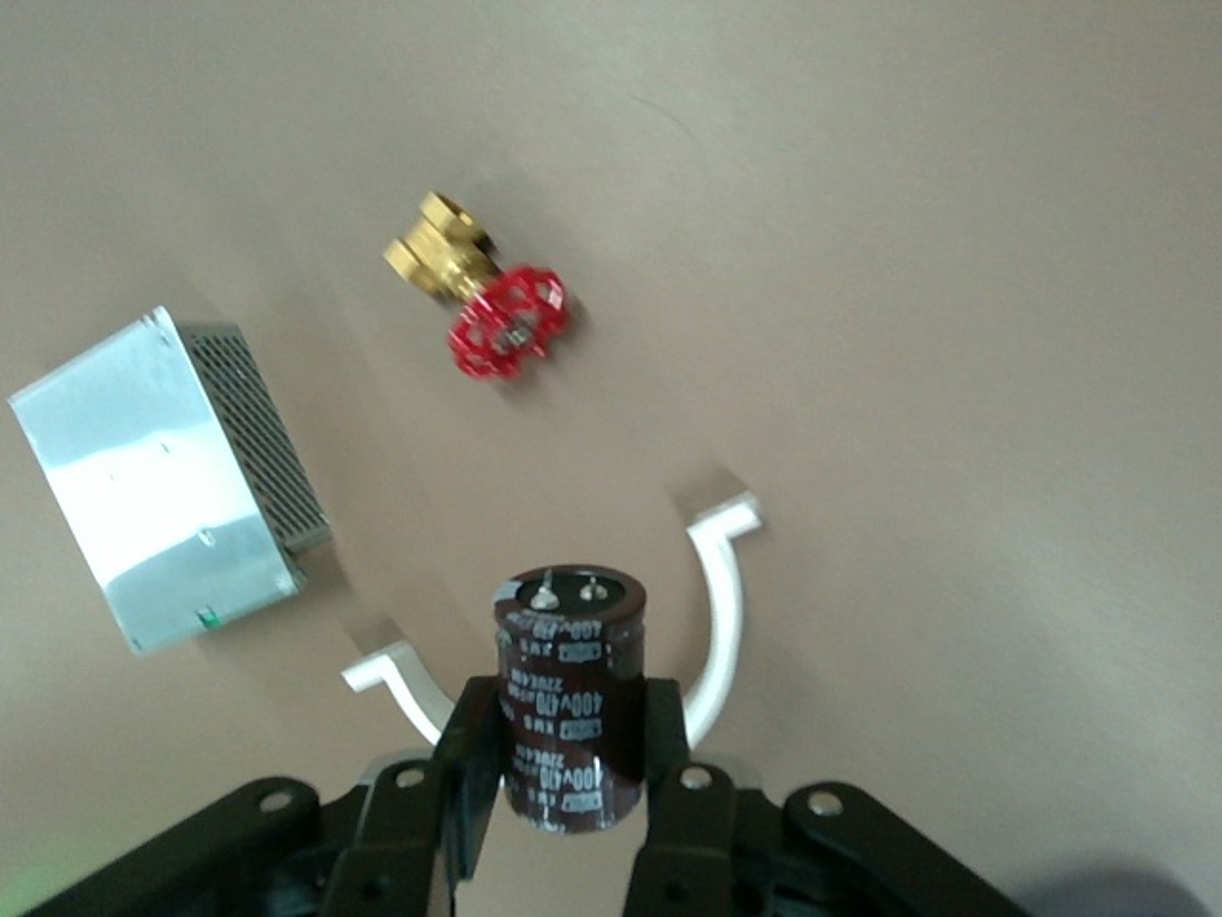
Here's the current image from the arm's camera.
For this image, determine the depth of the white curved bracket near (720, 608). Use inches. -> 11 in.
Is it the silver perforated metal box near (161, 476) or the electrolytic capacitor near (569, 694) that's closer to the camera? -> The electrolytic capacitor.
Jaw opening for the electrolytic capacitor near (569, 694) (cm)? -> 3 cm.
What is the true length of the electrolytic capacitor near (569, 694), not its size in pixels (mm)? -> 54 mm.
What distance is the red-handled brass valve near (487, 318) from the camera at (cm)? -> 27 cm.
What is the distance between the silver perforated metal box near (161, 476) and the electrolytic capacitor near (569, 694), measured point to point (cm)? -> 26 cm.
